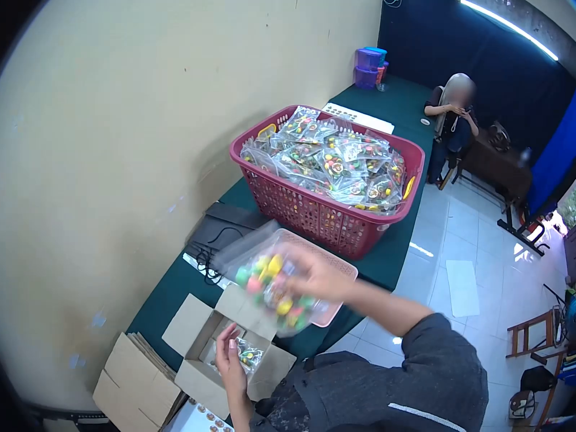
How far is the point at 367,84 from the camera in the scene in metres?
1.715

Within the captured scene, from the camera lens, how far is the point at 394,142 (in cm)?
72.8

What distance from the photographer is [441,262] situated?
1558 mm

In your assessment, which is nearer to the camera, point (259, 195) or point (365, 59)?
point (259, 195)

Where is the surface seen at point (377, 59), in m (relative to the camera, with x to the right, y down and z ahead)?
(0.790, -1.464, 1.544)

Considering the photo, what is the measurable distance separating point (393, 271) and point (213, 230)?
0.710 m

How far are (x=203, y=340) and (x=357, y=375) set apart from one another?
0.542m

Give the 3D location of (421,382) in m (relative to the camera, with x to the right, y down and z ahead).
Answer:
(0.152, 0.198, 0.168)

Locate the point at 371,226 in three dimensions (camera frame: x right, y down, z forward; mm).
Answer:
(231, 29, 580)

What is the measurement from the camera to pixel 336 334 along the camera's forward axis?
65.1 cm

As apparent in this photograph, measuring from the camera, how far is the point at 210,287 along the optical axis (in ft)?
2.529

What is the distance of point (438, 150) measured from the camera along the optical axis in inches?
69.87

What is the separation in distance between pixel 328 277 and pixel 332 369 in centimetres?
16.3

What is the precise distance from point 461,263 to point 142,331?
231.2 centimetres

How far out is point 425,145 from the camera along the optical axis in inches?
48.34

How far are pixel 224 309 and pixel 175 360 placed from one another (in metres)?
0.333

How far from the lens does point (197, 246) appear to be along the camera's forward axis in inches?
33.23

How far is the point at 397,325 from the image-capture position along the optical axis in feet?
1.106

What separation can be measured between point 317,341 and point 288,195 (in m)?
0.463
